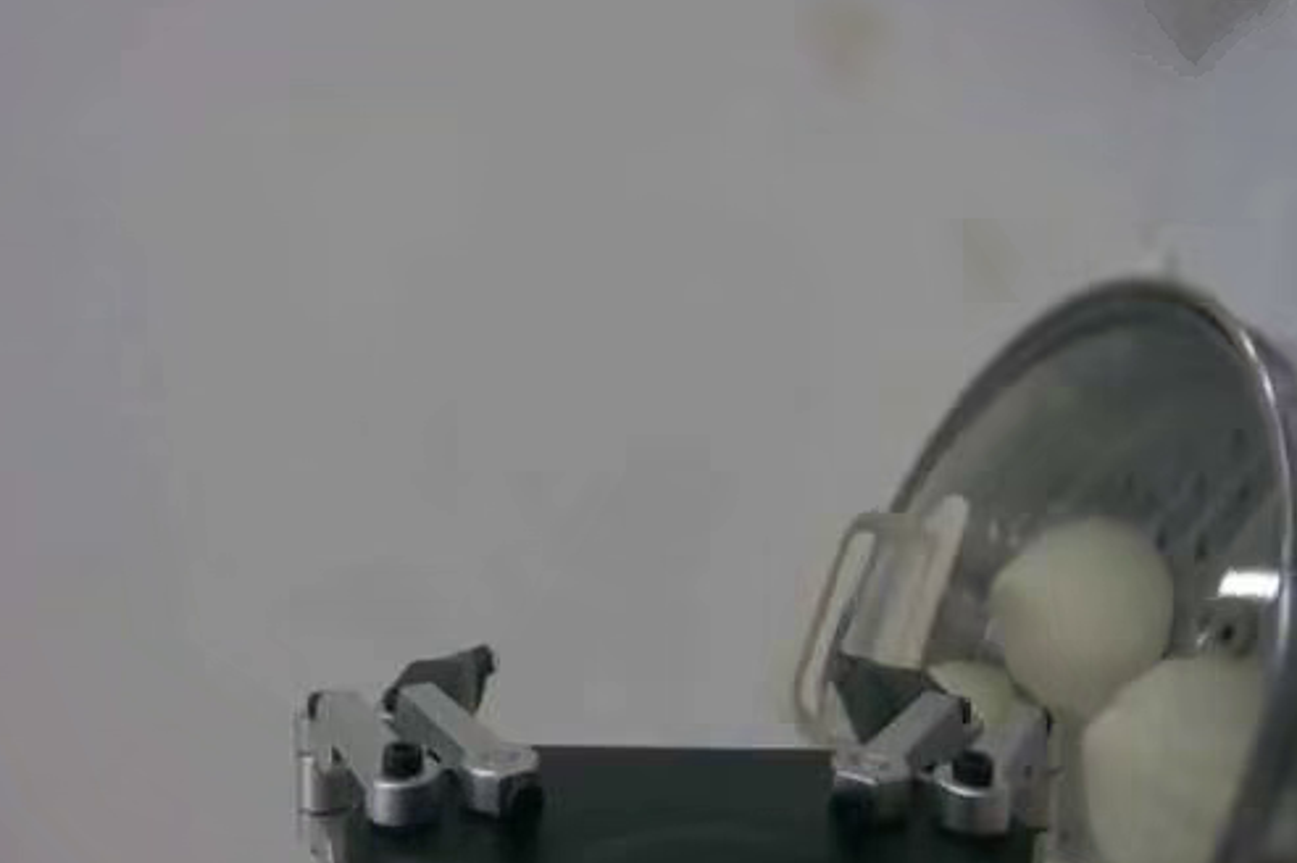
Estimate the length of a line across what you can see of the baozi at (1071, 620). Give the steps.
Physical size ≈ 8.0 cm
Edges: (1011, 672), (1153, 551)
Size in the image = √((1153 - 1011)² + (672 - 551)²) = 187 px
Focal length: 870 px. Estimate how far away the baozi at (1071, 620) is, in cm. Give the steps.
Distance = focal length × physical size / size in the image = 870 × 8.0 / 187 = 37.2 cm
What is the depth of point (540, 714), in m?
0.595
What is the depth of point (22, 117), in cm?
64.6
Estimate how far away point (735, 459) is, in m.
0.641
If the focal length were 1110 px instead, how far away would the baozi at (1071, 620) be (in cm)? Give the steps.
Distance = focal length × physical size / size in the image = 1110 × 8.0 / 187 = 47.5 cm
